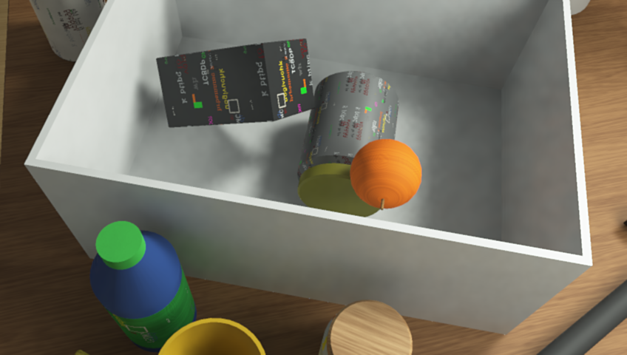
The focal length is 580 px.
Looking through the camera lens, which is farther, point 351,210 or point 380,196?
point 351,210

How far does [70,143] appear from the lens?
0.460 metres

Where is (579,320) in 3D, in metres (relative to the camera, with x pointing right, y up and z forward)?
(0.245, -0.132, 0.533)

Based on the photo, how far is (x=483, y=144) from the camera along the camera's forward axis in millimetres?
646

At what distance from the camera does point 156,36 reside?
61.2cm

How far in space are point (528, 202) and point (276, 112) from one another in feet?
0.794

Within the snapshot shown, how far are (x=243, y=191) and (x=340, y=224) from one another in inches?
8.41

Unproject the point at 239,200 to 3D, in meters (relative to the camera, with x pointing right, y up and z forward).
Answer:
(-0.051, -0.016, 0.403)

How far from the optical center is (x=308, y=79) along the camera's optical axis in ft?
1.854

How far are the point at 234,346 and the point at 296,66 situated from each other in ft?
0.848

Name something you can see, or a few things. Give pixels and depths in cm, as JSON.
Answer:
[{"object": "box", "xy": [236, 84], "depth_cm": 52.1}, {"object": "jar", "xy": [340, 135], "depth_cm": 53.3}, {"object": "bottle", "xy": [141, 285], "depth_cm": 40.5}]

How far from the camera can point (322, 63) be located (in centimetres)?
69.2

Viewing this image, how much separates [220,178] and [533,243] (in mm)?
310

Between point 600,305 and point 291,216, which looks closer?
point 291,216

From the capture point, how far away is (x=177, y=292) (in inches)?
17.37

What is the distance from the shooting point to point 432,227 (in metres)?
0.589

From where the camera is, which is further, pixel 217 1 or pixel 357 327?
pixel 217 1

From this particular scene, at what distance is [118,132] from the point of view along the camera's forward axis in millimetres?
555
